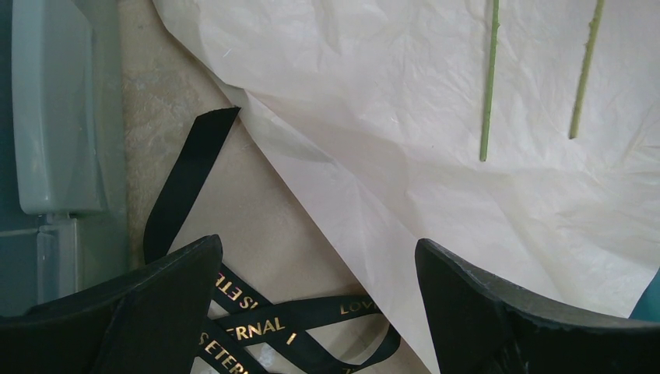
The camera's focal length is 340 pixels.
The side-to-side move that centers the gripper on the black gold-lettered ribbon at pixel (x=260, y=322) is 4.9 cm left.
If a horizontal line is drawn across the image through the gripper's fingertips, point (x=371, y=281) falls below it.
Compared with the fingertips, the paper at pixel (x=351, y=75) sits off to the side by 2.2 cm right.
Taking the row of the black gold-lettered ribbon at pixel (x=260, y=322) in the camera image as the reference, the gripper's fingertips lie above it.
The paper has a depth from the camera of 29.3 cm.
